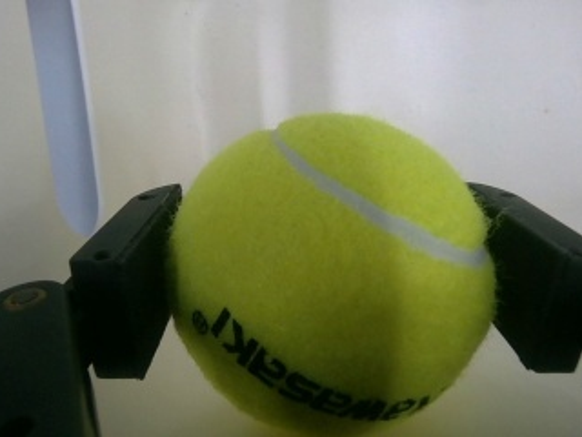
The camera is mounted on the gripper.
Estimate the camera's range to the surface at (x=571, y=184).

21 centimeters.

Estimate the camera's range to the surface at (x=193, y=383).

21 centimeters.

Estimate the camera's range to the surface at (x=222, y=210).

7 centimeters.

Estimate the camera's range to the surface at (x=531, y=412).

21 centimeters.

